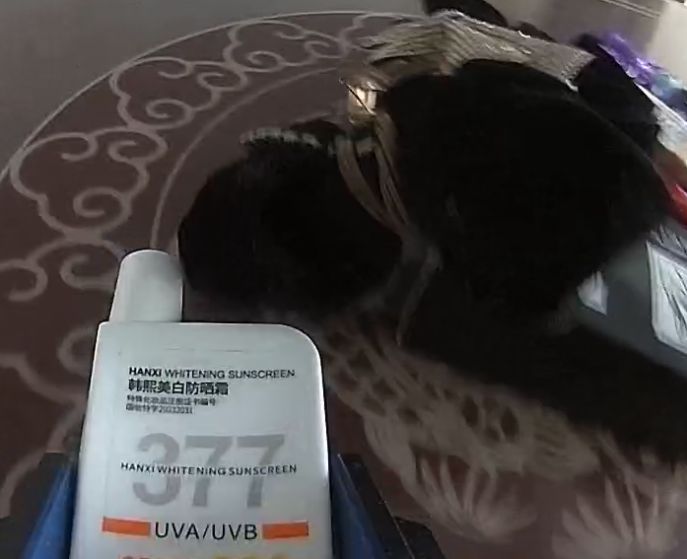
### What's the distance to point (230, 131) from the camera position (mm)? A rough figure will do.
205

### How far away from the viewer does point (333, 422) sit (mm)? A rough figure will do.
141

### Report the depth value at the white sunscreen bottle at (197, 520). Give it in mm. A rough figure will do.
98

